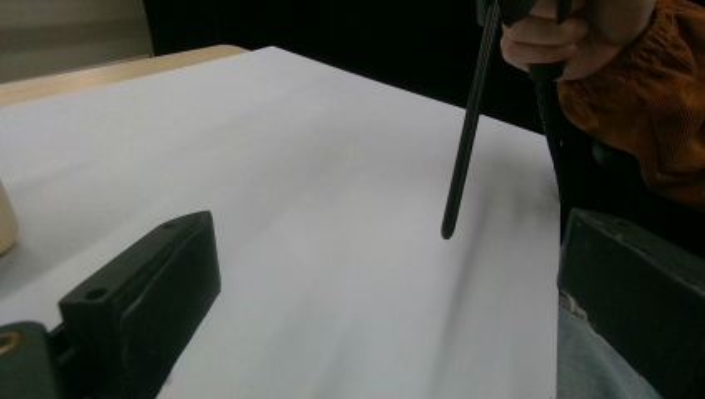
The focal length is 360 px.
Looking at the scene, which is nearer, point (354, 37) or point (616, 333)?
point (616, 333)

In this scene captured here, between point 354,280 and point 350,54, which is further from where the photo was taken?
point 350,54

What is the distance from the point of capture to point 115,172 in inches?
11.22

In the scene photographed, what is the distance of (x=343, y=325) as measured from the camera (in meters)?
0.211

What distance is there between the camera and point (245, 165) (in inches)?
12.79

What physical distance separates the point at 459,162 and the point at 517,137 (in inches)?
14.75

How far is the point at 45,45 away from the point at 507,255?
1.665 metres

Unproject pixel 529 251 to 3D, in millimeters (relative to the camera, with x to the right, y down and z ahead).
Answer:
(145, 43, 296)

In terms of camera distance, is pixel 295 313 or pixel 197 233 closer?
pixel 197 233

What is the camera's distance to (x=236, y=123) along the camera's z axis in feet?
1.262

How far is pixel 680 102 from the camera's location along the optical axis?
0.256 metres

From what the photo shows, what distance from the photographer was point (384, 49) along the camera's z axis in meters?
1.007

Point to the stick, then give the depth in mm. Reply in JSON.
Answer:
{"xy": [466, 135], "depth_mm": 166}

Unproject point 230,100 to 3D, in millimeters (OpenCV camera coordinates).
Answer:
(-147, -118, 429)

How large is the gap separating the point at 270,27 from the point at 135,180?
3.626ft

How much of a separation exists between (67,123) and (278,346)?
29.9 cm

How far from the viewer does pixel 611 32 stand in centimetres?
24.5

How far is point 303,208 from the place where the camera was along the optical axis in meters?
0.291
